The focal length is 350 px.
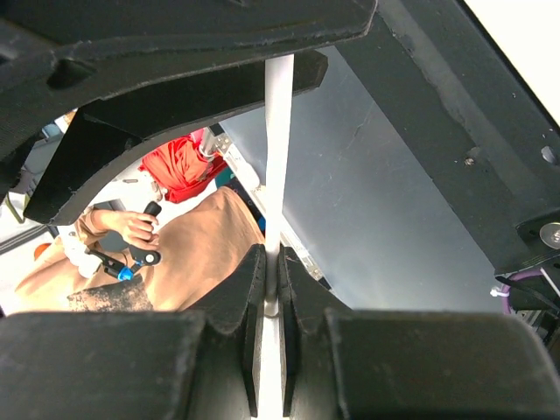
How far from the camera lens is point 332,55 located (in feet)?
1.411

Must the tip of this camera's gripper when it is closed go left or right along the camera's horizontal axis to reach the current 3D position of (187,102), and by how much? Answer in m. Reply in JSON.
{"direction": "left", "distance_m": 0.030}

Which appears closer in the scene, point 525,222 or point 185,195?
point 525,222

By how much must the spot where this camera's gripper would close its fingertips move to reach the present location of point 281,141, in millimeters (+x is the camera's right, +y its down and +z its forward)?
(4, -41, -33)

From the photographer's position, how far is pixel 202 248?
0.929 meters

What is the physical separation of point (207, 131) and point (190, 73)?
710 mm

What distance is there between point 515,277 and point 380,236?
0.189m

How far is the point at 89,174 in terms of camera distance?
0.120 metres

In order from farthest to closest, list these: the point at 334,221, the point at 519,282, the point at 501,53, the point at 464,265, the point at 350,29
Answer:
the point at 334,221 → the point at 464,265 → the point at 519,282 → the point at 501,53 → the point at 350,29

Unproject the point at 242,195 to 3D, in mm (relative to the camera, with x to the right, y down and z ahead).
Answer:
(-105, -39, 1026)

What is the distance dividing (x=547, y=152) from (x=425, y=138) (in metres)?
0.116

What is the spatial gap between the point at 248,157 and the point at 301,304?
26.47 inches

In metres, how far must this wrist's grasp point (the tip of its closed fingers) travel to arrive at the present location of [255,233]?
0.831

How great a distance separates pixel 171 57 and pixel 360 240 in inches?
21.01

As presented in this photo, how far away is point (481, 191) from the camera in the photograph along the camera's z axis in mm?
368

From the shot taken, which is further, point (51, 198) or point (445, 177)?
point (445, 177)

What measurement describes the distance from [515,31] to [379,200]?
261 mm

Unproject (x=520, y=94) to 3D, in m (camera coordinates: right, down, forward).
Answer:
(0.211, -0.100, 0.297)

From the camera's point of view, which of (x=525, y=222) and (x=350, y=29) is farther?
(x=525, y=222)

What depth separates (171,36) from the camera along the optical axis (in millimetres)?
74

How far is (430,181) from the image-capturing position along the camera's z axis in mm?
414

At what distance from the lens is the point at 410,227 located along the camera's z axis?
475 millimetres

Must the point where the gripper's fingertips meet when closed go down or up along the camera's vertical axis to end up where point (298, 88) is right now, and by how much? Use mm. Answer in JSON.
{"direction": "up", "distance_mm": 65}

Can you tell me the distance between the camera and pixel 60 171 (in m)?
0.118

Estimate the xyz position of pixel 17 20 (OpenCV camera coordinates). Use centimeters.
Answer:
(-4.9, -3.6, 6.5)

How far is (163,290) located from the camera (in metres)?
0.874

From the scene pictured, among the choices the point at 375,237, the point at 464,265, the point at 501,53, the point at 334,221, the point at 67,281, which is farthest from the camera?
the point at 67,281
